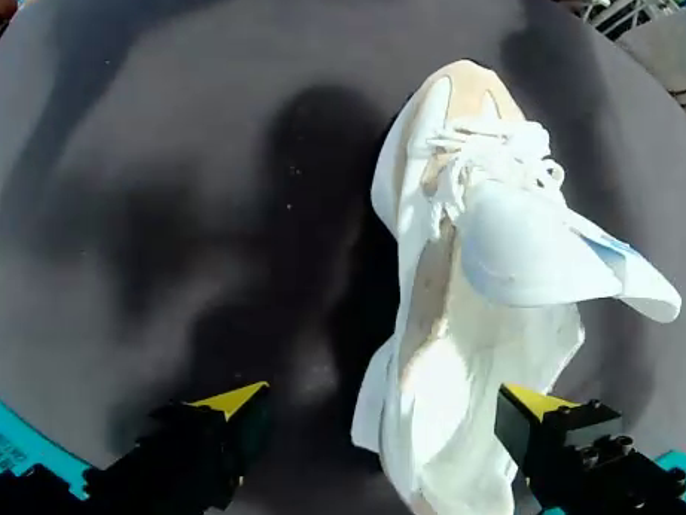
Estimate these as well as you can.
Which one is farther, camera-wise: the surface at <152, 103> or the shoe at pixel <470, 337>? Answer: The surface at <152, 103>.
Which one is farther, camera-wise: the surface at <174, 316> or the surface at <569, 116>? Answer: The surface at <569, 116>.
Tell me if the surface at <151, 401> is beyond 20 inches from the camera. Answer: No.
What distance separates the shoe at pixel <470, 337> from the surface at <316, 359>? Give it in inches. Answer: About 4.1 inches.
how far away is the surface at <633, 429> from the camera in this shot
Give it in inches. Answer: About 8.8 inches.
